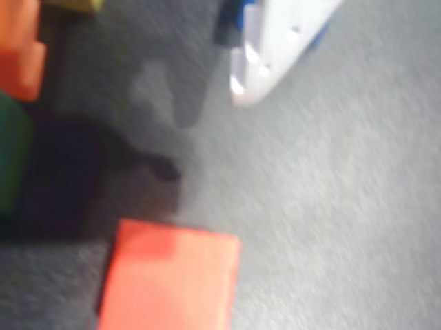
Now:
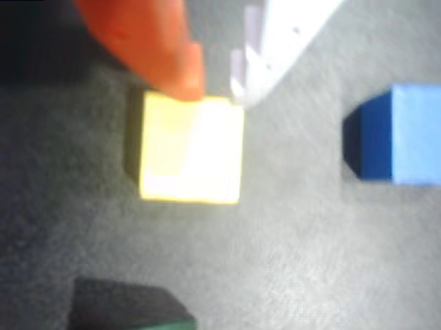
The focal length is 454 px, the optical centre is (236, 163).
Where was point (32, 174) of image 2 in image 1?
out of view
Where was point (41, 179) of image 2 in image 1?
out of view
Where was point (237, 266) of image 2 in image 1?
out of view
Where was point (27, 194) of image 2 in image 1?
out of view
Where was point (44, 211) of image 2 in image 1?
out of view
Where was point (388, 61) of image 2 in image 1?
out of view
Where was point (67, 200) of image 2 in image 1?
out of view
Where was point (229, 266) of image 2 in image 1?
out of view
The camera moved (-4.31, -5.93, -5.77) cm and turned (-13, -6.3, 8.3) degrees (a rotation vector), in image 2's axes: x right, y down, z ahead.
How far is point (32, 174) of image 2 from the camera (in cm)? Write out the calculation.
Match in image 1: out of view, so can't triangulate
Depth by eye: about 12.6 cm
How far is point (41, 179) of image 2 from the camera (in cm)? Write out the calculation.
Match in image 1: out of view, so can't triangulate
Depth by eye: about 12.6 cm
